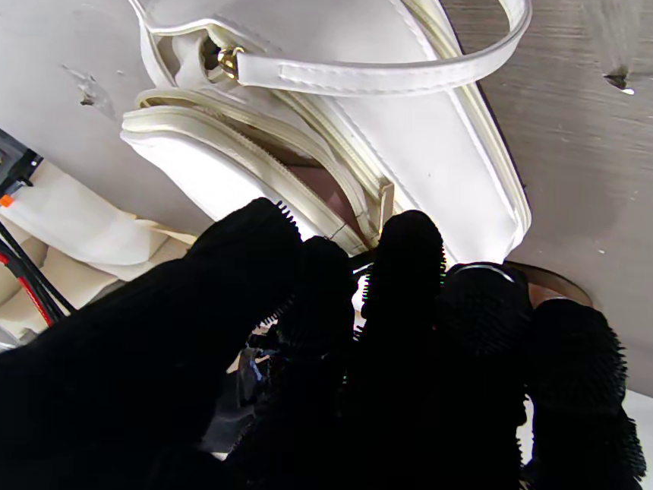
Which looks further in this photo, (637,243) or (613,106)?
(637,243)

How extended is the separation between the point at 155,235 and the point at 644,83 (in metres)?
0.987

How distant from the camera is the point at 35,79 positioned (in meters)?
0.516

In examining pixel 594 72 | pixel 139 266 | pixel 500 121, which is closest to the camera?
pixel 594 72

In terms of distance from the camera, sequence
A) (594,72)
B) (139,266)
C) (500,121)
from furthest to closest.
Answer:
(139,266)
(500,121)
(594,72)

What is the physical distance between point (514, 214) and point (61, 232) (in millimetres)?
1059

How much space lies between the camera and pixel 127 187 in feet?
2.715

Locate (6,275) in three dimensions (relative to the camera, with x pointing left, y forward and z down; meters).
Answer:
(0.702, 0.960, 0.067)

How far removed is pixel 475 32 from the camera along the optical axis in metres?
0.182

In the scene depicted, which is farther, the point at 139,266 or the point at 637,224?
the point at 139,266

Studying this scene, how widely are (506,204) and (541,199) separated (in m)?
0.044

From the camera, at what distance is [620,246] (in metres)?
0.264

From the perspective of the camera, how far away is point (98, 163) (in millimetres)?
772

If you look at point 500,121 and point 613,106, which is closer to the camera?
point 613,106

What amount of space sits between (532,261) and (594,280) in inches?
1.90

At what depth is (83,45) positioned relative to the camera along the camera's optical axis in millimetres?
376

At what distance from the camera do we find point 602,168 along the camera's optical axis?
214mm

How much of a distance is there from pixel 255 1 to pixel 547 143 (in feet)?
0.531

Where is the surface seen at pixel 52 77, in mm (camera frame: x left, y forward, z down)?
(300, 483, -185)

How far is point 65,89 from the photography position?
0.498 metres

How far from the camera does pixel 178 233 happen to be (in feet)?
3.207

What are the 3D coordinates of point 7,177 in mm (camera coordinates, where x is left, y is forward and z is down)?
(713, 982, -151)

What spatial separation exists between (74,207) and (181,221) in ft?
1.054
